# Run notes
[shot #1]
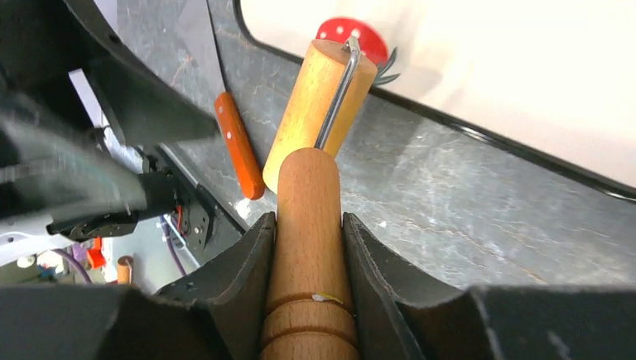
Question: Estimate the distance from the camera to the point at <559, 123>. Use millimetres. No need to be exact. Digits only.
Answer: 180

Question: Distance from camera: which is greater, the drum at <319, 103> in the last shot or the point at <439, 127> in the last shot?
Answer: point at <439, 127> in the last shot

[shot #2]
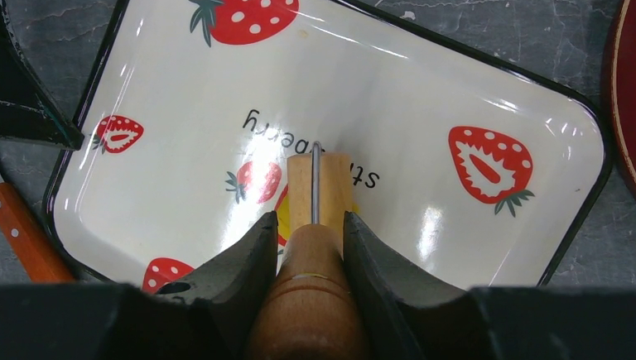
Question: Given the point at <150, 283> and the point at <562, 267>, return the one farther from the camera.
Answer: point at <150, 283>

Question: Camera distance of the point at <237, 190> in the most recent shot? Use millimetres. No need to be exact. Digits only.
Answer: 270

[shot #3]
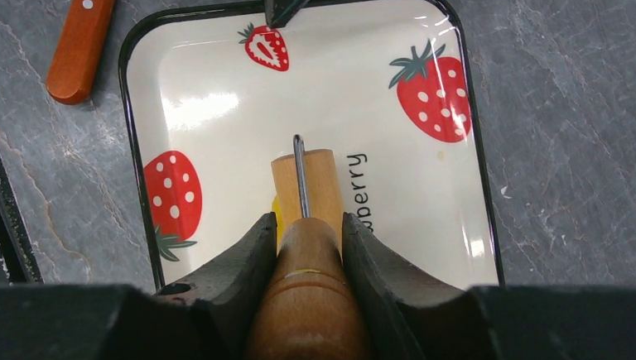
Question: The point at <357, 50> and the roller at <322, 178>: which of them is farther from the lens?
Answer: point at <357, 50>

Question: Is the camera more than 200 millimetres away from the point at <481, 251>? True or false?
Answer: True.

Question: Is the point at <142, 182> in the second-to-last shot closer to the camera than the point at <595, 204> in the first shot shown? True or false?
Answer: False.

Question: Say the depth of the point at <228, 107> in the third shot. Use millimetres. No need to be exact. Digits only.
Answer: 273

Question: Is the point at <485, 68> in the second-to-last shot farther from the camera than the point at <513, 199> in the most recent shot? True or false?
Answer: False.

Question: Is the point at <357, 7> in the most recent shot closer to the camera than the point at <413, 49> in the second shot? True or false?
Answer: False.

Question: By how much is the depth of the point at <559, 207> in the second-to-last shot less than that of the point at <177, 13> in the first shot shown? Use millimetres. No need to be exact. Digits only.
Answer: 190

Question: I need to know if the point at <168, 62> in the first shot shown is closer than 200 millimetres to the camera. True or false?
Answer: False.

